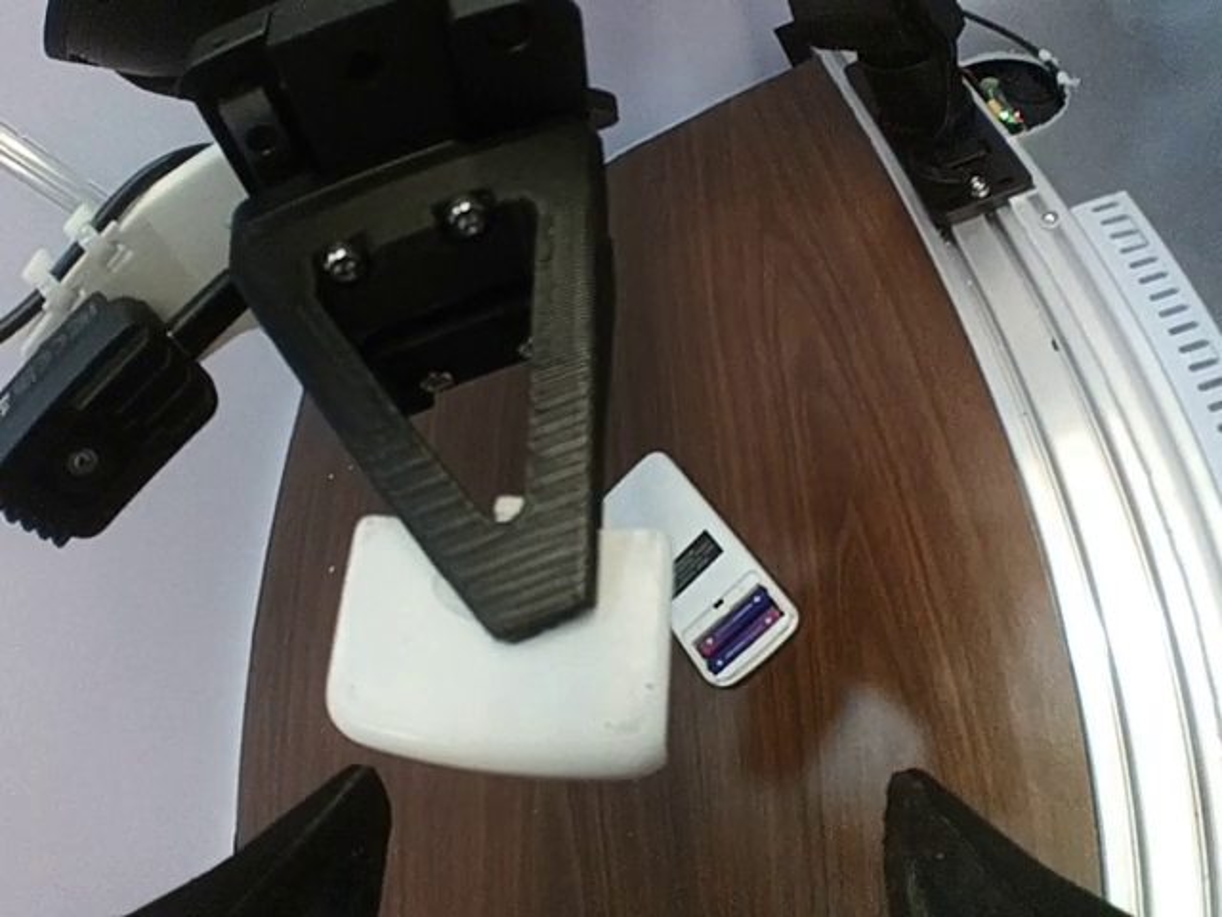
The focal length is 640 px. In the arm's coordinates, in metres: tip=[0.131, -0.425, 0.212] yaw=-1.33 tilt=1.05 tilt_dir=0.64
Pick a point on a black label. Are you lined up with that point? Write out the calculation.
Black label: at (701, 553)
Spot straight below the gripper: (898, 786)
Gap right in the picture: about -0.080 m
Gap up in the picture: about 0.122 m
Picture right, in the arm's axes = (cos(yaw), sin(yaw)) = (cos(-1.33), sin(-1.33)) = (0.238, -0.971)
Picture up, in the arm's axes = (-sin(yaw), cos(yaw)) = (0.971, 0.238)
Move = gap right * picture right + gap up * picture up = -0.080 * (0.238, -0.971) + 0.122 * (0.971, 0.238) = (0.099, 0.107) m
New position = tip + move = (0.131, -0.425) + (0.099, 0.107) = (0.230, -0.318) m
Length of the move = sqrt(0.099^2 + 0.107^2) = 0.146 m
Lined up (within 0.02 m)? 0.146 >= 0.02, so no
